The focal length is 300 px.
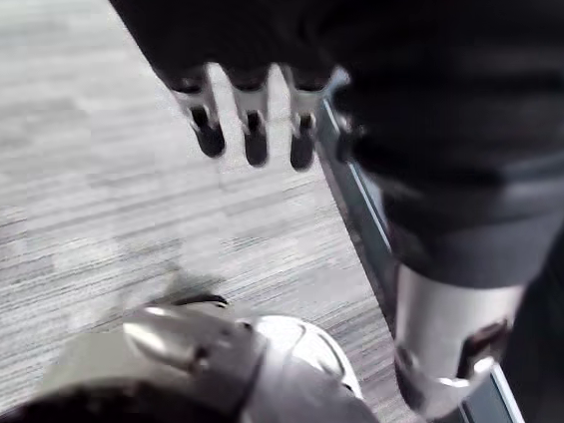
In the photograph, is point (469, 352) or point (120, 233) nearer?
point (469, 352)

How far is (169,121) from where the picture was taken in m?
0.672

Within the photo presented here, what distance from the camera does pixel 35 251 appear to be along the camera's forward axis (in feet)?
1.750

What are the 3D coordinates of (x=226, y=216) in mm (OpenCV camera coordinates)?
(-115, 12, 626)

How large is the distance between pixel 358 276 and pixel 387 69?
62.4 centimetres

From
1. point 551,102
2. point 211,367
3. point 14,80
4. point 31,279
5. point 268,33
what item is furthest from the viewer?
point 14,80

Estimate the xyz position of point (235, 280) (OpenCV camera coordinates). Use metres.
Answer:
(-0.091, 0.136, 0.586)

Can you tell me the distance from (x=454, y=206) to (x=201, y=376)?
12.7 centimetres

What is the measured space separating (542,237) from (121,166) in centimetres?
67.3

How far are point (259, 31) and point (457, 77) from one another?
44 mm

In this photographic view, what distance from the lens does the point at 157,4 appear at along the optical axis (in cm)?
7.3

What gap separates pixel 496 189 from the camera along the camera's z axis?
5.9 centimetres

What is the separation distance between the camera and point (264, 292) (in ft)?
1.930

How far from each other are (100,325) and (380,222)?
1.707 feet

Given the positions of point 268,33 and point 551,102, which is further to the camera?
point 268,33

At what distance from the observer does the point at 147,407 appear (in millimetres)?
123

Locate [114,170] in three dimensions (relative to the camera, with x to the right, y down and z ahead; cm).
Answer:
(-32.8, -8.0, 61.1)

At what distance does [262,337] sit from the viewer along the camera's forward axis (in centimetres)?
17.0

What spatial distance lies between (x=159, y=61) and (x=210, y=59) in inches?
0.63

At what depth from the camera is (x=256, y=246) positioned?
617 millimetres

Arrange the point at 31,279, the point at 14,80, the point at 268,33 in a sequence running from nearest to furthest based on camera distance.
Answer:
1. the point at 268,33
2. the point at 31,279
3. the point at 14,80

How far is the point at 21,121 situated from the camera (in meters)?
0.606
